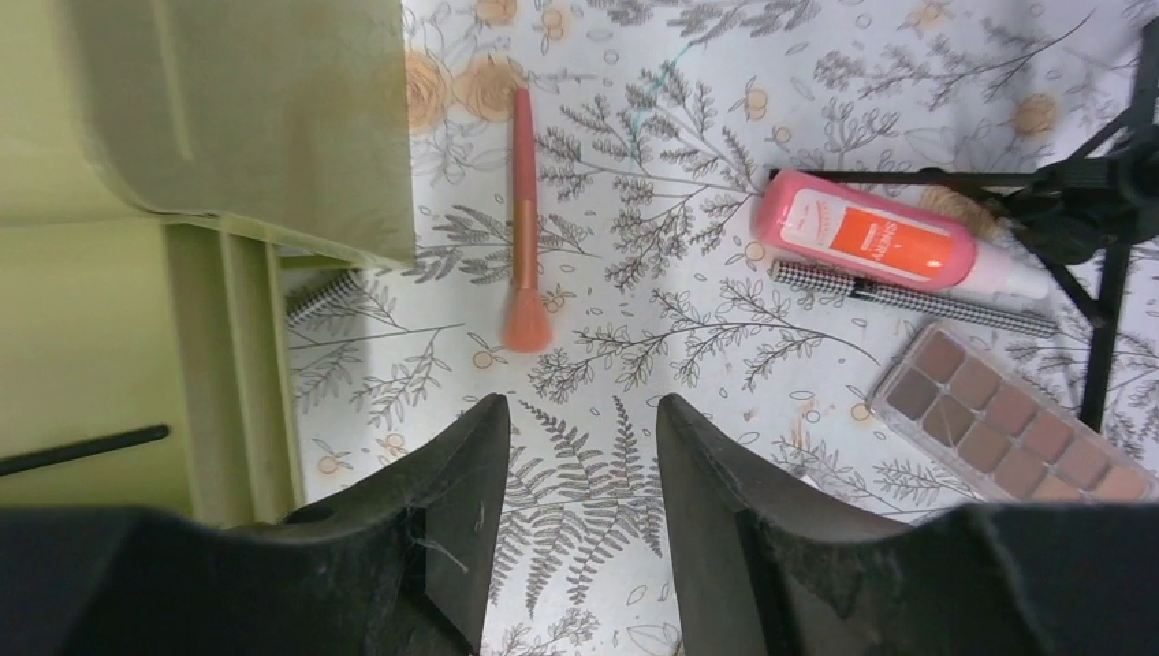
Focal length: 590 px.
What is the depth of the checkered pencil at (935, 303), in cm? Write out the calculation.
Real size ≈ 13.5 cm
Endpoints: (771, 270), (1055, 327)
Size in the image = √((1055 − 771)² + (327 − 270)²) = 290 px
Distance = focal length × real size ÷ size in the image = 590 × 13.5 ÷ 290 = 27.5 cm
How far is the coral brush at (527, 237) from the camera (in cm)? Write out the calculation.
Real size ≈ 11.8 cm
Endpoints: (527, 90), (527, 353)
Size in the image = 353 − 90 = 263 px
Distance = focal length × real size ÷ size in the image = 590 × 11.8 ÷ 263 = 26.5 cm
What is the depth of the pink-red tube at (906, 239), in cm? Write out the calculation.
Real size ≈ 3.1 cm
Endpoints: (894, 283), (916, 208)
Size in the image = √((916 − 894)² + (283 − 208)²) = 78 px
Distance = focal length × real size ÷ size in the image = 590 × 3.1 ÷ 78 = 23.4 cm
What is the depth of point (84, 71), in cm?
9.1
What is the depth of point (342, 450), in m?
0.275
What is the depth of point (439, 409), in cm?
27.4
